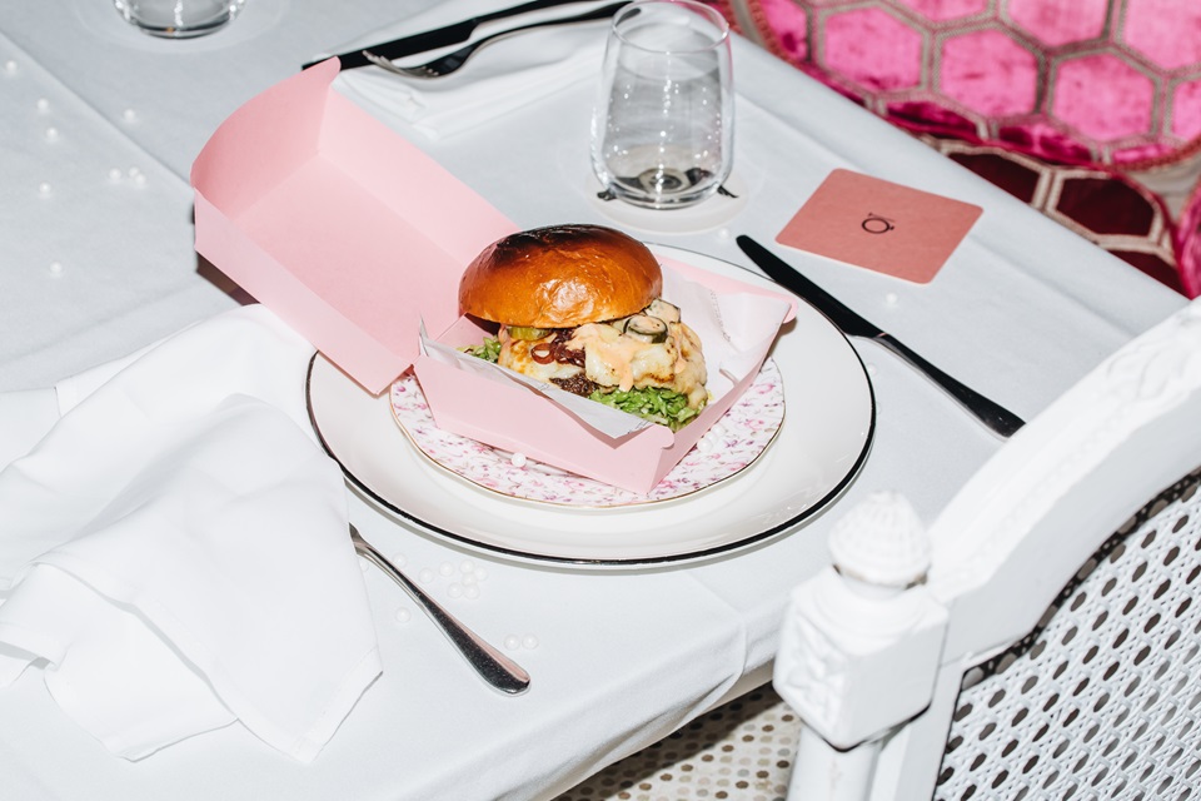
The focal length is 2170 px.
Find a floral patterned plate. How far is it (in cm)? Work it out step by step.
Pixel: (591, 492)
Endpoints: (425, 454), (775, 436)
Apparent size = √((775 - 425)² + (454 - 436)²) = 350 px
Physical size ≈ 16.4 cm
Distance from the camera = focal length × physical size / apparent size = 2170 × 16.4 / 350 = 101.7 cm
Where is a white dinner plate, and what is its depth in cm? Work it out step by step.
Pixel: (627, 531)
Endpoints: (357, 486), (867, 441)
Apparent size = √((867 - 357)² + (486 - 441)²) = 512 px
Physical size ≈ 23.9 cm
Distance from the camera = focal length × physical size / apparent size = 2170 × 23.9 / 512 = 101.3 cm
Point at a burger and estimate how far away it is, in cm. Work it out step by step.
Pixel: (587, 321)
Endpoints: (479, 255), (707, 393)
Apparent size = √((707 - 479)² + (393 - 255)²) = 267 px
Physical size ≈ 12.9 cm
Distance from the camera = focal length × physical size / apparent size = 2170 × 12.9 / 267 = 104.8 cm
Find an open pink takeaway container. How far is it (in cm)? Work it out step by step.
Pixel: (402, 274)
Endpoints: (207, 144), (682, 454)
Apparent size = √((682 - 207)² + (454 - 144)²) = 567 px
Physical size ≈ 29.9 cm
Distance from the camera = focal length × physical size / apparent size = 2170 × 29.9 / 567 = 114.4 cm
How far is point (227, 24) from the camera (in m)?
1.403
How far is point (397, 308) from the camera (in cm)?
112.2
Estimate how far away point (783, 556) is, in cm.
99.8
